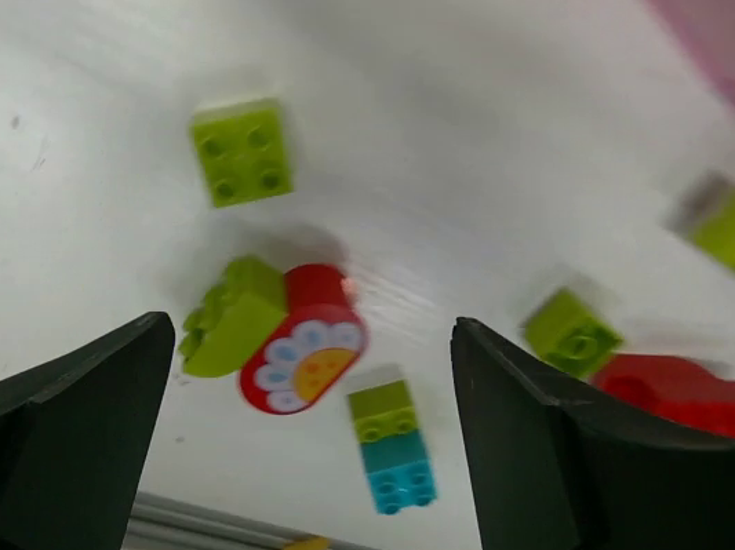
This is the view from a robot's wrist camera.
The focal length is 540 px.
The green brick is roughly 3.1cm across.
